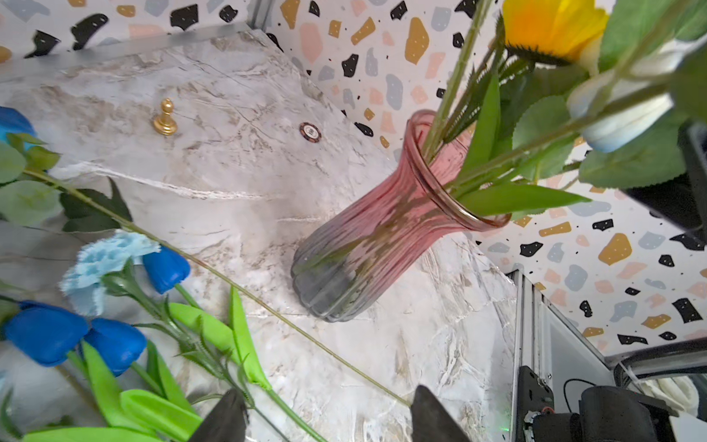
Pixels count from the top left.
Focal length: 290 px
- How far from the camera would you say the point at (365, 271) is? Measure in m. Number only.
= 0.265
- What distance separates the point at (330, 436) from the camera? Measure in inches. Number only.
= 11.0
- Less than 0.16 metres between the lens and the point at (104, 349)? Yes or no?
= no
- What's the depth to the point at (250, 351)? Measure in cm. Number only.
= 26.6
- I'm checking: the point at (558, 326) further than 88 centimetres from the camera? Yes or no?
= no
